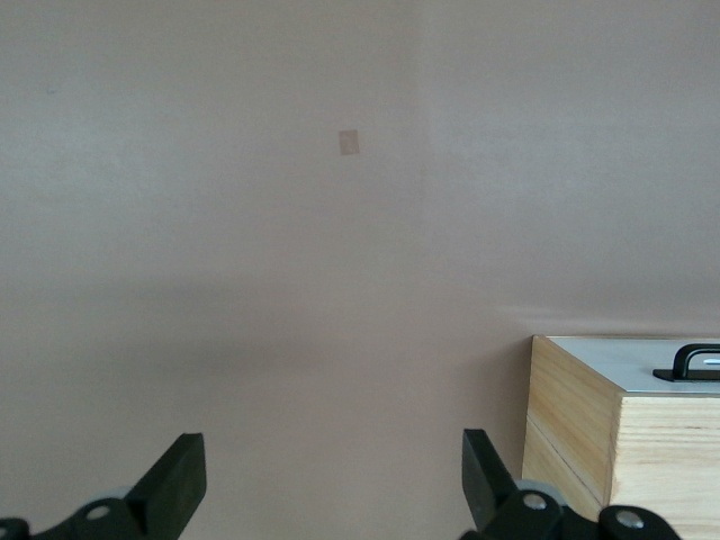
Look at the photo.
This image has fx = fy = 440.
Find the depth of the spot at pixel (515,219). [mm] 563 millimeters
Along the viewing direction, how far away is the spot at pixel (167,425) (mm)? 600 millimeters
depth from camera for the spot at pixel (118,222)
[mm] 559 millimeters
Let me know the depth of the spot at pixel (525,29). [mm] 529 millimeters
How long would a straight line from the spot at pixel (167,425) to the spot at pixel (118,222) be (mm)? 284 millimeters
